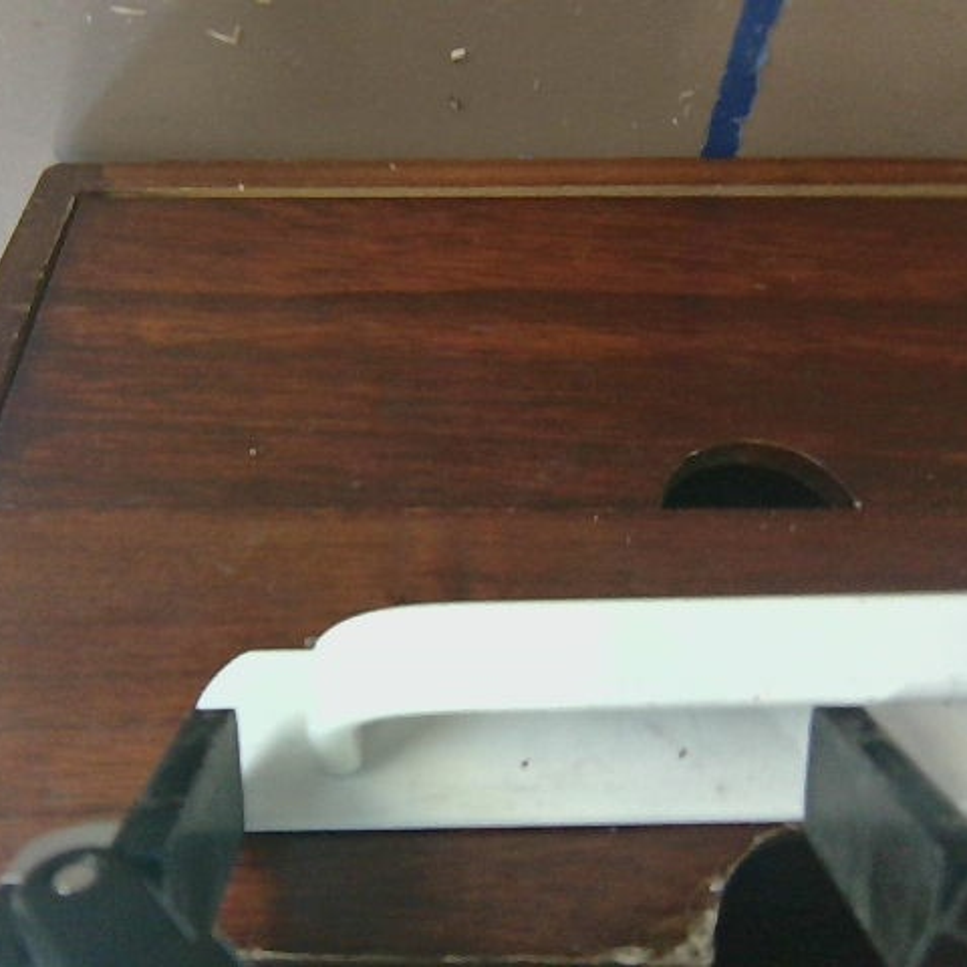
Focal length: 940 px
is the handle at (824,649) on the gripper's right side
Yep.

